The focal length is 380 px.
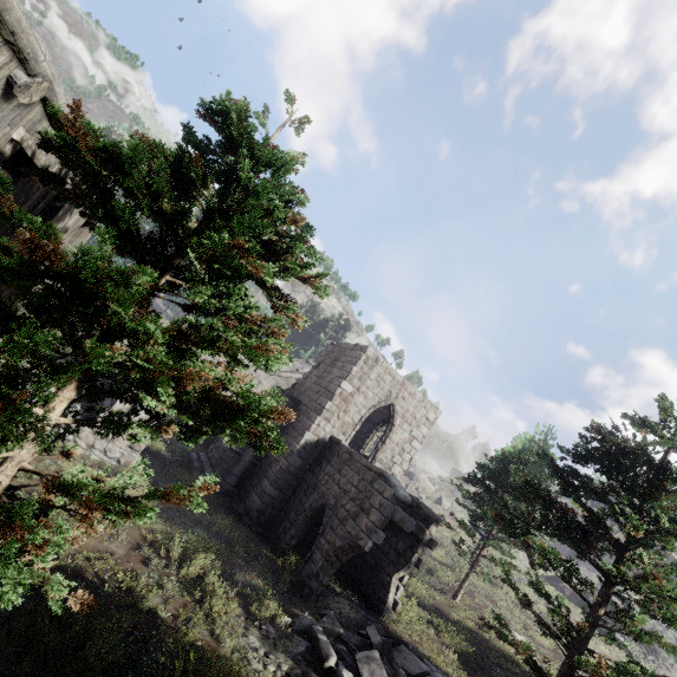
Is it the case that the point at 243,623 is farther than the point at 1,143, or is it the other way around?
the point at 243,623

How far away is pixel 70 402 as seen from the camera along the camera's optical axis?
5969 millimetres

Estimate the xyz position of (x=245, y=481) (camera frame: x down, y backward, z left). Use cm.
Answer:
(720, -1922, 477)

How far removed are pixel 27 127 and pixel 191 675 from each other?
1037 cm

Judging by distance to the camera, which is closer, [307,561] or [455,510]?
[307,561]

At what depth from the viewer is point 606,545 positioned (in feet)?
39.3

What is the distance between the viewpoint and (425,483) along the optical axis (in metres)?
65.8

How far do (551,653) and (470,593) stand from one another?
14.5 ft

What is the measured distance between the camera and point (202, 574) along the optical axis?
11621 mm

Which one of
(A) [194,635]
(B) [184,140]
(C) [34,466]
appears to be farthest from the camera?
(C) [34,466]

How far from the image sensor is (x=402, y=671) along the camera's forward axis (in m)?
9.82

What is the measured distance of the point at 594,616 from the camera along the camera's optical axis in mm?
10624

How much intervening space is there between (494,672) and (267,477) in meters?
11.5

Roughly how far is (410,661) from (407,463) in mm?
9729

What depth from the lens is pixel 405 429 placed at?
791 inches

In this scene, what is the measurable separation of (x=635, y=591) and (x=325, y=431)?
11.8 meters

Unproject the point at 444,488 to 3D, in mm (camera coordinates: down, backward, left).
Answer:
(28276, -72993, -19967)

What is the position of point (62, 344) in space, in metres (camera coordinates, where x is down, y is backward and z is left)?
(0.07, -4.73, 3.53)

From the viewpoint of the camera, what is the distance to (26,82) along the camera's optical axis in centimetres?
470

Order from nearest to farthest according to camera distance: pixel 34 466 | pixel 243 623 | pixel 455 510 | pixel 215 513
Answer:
pixel 243 623
pixel 34 466
pixel 215 513
pixel 455 510

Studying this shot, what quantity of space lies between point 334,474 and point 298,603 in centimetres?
472

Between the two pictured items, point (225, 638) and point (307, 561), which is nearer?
point (225, 638)

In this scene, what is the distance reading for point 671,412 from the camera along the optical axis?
1204 cm
